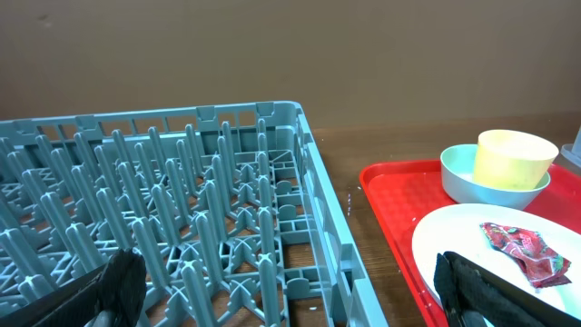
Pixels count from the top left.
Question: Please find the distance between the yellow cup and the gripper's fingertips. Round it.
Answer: My estimate: 36 cm.

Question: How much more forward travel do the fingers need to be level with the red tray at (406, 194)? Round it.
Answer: Around 28 cm forward.

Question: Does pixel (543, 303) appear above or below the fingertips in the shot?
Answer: In the shot, pixel (543, 303) is below the fingertips.

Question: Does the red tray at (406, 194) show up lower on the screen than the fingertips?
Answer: No.

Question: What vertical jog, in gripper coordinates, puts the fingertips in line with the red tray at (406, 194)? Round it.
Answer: Move 14 cm down.

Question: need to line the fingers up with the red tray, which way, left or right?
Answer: right

